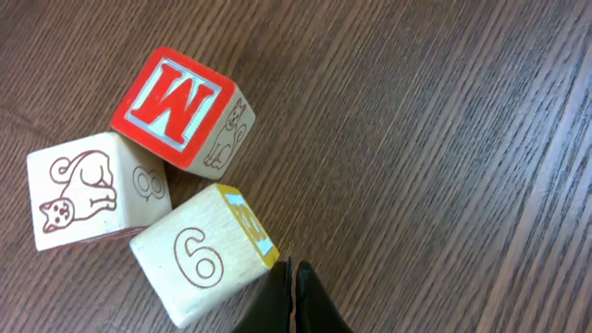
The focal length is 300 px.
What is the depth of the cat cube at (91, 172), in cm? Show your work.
Actual span ~ 3.1 cm
Edges: (84, 137), (106, 236)
Apparent span = sqrt((106 - 84)**2 + (236 - 137)**2) = 101 px
Distance from the camera = focal length * actual span / apparent span = 300 * 3.1 / 101 = 9.2 cm
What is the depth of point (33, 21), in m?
0.134
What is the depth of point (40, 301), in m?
0.116
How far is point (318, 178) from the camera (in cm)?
11.4
